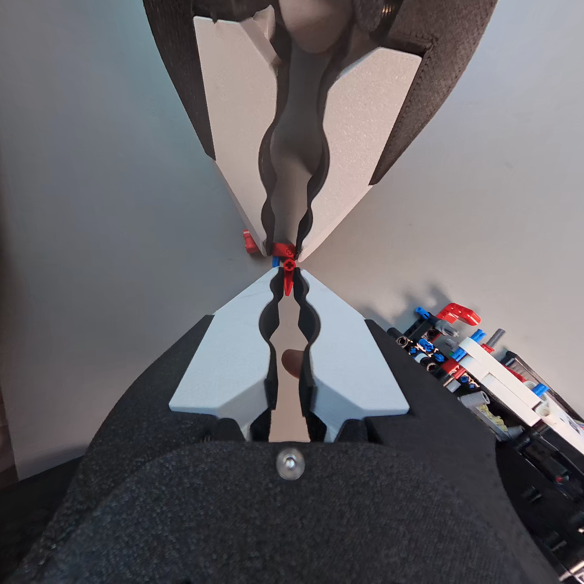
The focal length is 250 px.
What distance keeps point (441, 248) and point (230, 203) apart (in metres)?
0.14

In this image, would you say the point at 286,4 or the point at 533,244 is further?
the point at 533,244

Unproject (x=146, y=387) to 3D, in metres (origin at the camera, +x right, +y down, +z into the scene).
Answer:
(-0.041, 0.027, 0.068)

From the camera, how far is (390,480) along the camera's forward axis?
0.05m

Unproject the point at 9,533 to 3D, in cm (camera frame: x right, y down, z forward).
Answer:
(-20.9, 17.9, 18.2)

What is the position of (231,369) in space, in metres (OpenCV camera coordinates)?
(-0.018, 0.023, 0.074)

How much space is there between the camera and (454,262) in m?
0.17

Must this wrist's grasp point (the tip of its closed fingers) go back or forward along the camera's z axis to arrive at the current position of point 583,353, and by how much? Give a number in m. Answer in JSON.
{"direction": "forward", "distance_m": 0.037}

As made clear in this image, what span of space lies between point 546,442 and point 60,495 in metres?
0.32

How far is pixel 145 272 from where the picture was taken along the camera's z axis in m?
0.16

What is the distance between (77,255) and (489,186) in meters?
0.27

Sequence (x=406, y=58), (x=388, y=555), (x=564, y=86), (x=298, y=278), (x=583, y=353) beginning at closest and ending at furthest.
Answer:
(x=388, y=555), (x=406, y=58), (x=298, y=278), (x=564, y=86), (x=583, y=353)

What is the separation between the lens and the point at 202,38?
72 millimetres

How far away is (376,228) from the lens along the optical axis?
0.16 meters

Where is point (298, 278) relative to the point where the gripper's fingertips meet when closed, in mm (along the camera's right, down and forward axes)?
(3, 8, -29)

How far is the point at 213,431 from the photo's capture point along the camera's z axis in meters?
0.06

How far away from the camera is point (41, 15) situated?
0.424 ft

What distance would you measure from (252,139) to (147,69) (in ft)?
0.34

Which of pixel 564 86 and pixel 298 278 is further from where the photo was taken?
pixel 564 86

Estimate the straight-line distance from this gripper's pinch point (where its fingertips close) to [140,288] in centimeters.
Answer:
10.4

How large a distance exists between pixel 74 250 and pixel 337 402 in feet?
0.61

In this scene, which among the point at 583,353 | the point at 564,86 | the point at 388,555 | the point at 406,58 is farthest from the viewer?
the point at 583,353

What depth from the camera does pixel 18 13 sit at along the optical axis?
0.13m

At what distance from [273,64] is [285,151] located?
0.07 meters

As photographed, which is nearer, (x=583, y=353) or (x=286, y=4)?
(x=286, y=4)

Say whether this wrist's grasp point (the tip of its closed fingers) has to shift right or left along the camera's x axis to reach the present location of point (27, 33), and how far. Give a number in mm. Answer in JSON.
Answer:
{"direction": "left", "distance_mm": 141}

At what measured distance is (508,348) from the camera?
0.19 m
